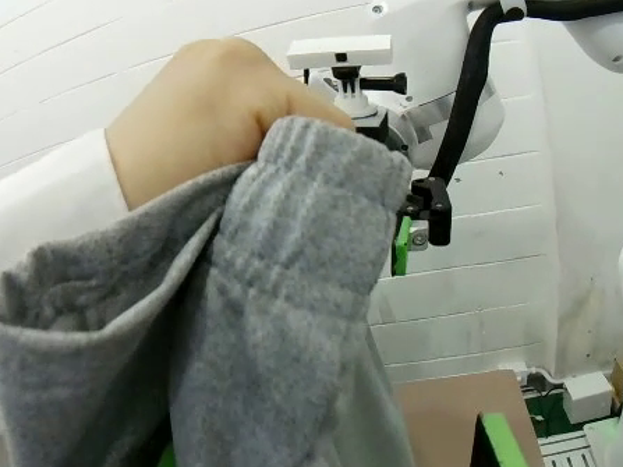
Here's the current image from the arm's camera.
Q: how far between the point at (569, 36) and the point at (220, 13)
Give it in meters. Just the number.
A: 1.198
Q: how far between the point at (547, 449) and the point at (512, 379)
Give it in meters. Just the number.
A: 0.164
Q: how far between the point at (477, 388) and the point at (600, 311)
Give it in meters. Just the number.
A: 1.247
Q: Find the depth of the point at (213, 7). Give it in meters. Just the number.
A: 1.639
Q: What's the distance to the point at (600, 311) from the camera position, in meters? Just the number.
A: 1.729
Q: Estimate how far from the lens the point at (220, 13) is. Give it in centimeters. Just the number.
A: 164.4
